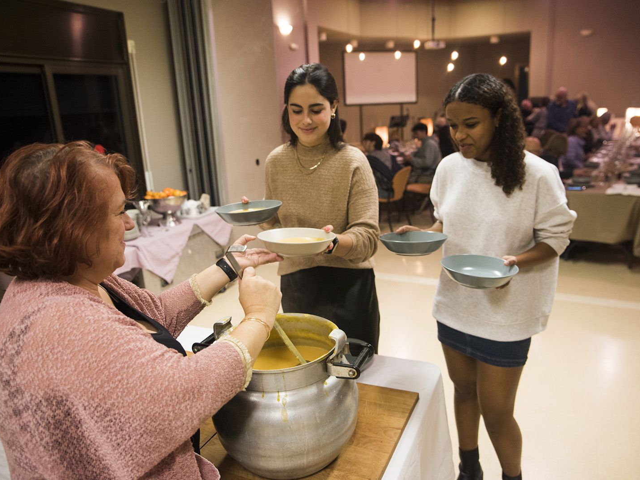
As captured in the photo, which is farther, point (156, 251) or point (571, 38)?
point (571, 38)

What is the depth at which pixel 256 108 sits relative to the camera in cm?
370

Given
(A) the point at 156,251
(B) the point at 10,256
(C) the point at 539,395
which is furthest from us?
(A) the point at 156,251

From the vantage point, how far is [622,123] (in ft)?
23.5

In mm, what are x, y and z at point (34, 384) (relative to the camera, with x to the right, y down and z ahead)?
(-366, 186, 618)

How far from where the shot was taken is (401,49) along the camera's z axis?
7.92 m

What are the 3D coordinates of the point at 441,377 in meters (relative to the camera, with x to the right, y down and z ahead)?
(0.31, 0.35, 1.21)

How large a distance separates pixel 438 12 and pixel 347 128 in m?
2.54

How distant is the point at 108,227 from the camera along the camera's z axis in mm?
725

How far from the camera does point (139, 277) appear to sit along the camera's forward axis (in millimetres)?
3182

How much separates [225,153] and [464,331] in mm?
3098

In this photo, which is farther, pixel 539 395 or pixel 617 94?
pixel 617 94

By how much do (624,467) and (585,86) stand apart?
284 inches

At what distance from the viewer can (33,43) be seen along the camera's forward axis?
319 cm

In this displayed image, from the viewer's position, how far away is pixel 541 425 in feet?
6.96

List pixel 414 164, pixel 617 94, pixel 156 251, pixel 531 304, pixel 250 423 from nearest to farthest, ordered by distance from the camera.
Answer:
pixel 250 423
pixel 531 304
pixel 156 251
pixel 414 164
pixel 617 94

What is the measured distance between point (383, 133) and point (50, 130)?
529 cm

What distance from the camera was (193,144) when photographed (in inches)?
165

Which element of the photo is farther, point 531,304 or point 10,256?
point 531,304

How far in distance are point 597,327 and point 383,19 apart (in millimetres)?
6215

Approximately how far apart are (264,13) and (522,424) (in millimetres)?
3087

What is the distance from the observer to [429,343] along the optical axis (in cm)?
293

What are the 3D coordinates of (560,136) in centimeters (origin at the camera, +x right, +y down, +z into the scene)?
(229, -98, 450)
